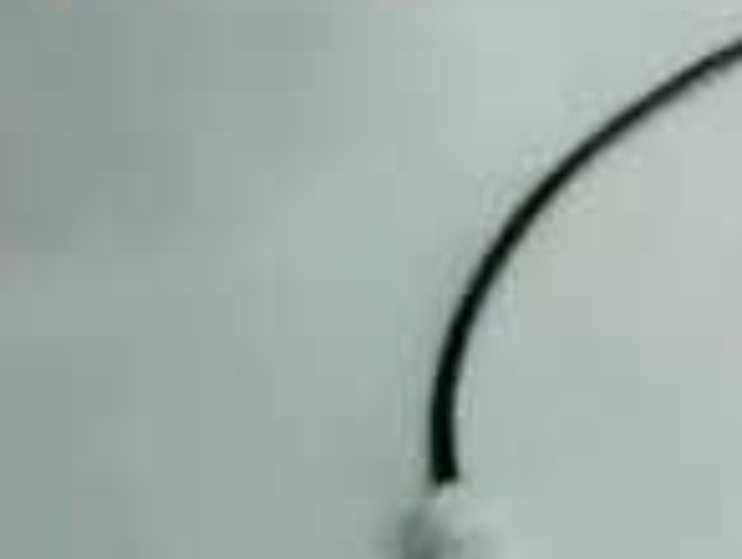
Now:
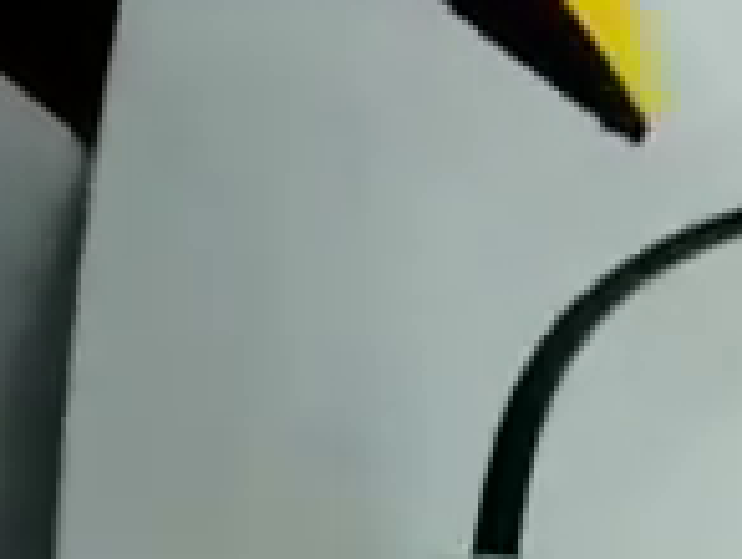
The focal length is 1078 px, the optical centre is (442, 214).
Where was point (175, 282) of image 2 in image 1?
[44, 325]
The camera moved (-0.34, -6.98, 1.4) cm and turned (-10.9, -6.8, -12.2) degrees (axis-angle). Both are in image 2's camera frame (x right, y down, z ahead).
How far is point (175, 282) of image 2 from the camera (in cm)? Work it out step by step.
Match in image 1: (44, 325)
Lens distortion: too large to triangulate
Depth ≈ 31.3 cm
